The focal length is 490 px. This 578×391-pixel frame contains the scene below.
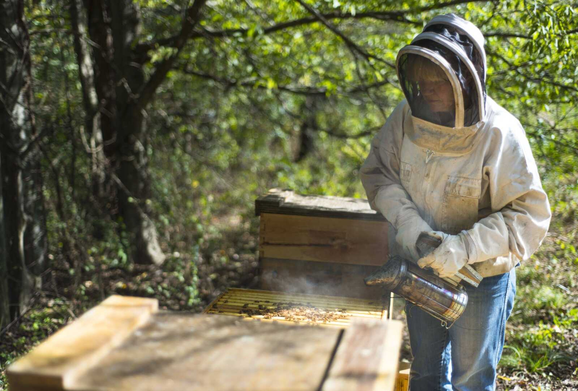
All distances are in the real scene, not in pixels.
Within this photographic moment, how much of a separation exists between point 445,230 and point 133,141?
11.8ft

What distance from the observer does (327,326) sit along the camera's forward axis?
204 centimetres

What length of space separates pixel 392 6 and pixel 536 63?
149cm

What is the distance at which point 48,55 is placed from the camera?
4668 millimetres

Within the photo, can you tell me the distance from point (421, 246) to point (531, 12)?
1.96m

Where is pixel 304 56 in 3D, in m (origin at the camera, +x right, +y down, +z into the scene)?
(0.18, -1.63, 5.75)

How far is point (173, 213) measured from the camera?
5.47 meters

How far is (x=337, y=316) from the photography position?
2371 millimetres

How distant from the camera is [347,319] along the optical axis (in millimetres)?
2342

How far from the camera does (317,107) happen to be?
400 inches

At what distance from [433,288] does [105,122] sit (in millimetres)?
4014

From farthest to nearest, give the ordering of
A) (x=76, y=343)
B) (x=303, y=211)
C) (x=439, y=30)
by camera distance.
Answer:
(x=303, y=211)
(x=439, y=30)
(x=76, y=343)

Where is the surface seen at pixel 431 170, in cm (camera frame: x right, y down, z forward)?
(71, -12, 245)

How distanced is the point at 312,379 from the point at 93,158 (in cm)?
375

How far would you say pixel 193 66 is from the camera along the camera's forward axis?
5996 mm

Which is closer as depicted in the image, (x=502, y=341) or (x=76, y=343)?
(x=76, y=343)

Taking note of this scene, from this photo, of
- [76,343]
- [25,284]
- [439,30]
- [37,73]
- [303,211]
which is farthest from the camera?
[37,73]

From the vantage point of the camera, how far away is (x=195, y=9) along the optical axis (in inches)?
164

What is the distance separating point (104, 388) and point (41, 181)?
135 inches

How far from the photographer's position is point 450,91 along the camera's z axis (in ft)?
7.67

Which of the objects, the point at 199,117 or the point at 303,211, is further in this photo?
the point at 199,117

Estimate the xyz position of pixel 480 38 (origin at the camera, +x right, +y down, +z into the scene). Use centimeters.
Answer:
(93, -76, 238)

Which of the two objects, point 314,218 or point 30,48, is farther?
point 30,48
